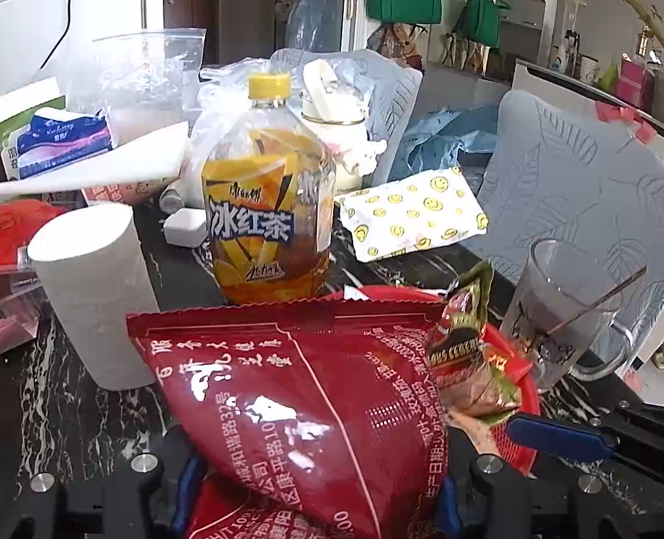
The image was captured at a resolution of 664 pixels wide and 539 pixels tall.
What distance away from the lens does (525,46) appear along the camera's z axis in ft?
8.96

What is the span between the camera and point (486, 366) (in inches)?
7.04

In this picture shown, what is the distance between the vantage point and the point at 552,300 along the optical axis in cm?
21.4

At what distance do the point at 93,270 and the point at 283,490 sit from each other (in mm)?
177

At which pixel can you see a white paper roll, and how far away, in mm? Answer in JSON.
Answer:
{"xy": [91, 284], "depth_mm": 180}

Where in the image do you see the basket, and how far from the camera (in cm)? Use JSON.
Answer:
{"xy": [528, 402], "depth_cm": 19.7}

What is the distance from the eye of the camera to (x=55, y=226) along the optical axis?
18.8 centimetres

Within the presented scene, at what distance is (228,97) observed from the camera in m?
0.37

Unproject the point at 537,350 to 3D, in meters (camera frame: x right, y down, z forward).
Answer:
(0.154, 0.057, 0.236)

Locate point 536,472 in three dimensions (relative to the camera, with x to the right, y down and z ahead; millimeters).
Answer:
(156, 147, 208)

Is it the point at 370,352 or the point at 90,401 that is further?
the point at 90,401

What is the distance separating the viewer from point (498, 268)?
1.957 feet

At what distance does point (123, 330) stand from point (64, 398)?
3.99 inches

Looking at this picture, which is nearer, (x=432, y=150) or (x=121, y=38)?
(x=121, y=38)

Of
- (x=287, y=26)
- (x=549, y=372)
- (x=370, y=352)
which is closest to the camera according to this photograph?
(x=370, y=352)

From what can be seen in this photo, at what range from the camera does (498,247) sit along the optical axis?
0.60 metres

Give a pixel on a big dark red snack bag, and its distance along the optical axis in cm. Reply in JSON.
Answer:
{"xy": [303, 402], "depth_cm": 7.2}

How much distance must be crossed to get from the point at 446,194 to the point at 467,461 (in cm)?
38.4

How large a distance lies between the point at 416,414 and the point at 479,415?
0.438ft

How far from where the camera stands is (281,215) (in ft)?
0.83
